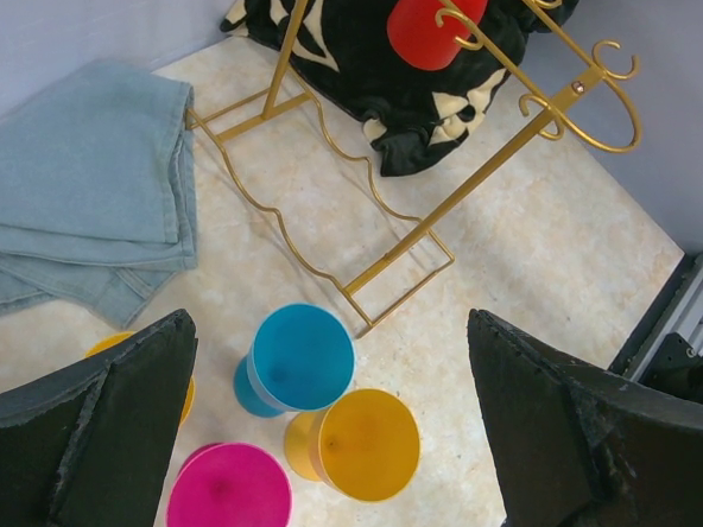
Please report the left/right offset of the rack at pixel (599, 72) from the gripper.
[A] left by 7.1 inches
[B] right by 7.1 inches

B

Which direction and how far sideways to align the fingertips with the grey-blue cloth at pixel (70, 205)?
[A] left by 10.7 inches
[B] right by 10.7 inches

A

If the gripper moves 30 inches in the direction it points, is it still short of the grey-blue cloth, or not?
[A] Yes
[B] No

B

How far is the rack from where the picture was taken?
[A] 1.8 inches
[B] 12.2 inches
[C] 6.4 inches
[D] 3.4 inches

B

